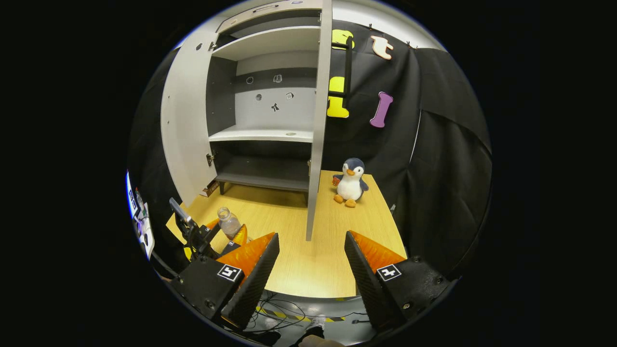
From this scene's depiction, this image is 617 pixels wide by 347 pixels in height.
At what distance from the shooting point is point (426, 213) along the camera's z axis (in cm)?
73.6

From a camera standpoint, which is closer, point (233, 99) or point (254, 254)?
point (254, 254)

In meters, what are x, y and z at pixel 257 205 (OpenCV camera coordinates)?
(-0.214, 0.097, 0.581)

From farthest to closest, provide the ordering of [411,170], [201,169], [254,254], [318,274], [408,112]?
[411,170]
[408,112]
[201,169]
[318,274]
[254,254]

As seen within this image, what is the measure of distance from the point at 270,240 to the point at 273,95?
604 mm

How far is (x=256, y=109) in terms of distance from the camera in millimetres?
517

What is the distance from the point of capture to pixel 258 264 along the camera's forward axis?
0.290 ft

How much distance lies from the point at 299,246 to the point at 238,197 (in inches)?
15.00

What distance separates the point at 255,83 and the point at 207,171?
1.568ft

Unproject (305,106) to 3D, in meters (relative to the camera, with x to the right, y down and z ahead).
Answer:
(-0.012, -0.358, 0.502)

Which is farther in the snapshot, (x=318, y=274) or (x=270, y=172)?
(x=270, y=172)

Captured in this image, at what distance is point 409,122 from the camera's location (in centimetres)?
72.0

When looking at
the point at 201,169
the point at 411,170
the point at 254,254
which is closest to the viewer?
the point at 254,254

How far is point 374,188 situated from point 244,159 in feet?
2.27

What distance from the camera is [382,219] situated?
537 millimetres

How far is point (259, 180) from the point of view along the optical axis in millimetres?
509

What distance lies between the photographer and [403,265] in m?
0.07

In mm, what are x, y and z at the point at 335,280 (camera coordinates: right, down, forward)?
(77, 308, 321)

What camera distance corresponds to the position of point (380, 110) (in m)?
0.72

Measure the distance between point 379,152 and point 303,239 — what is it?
82.5cm

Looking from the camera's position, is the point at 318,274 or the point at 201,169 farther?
the point at 201,169

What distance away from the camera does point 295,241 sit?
0.45 metres

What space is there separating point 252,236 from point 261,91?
65.3 centimetres
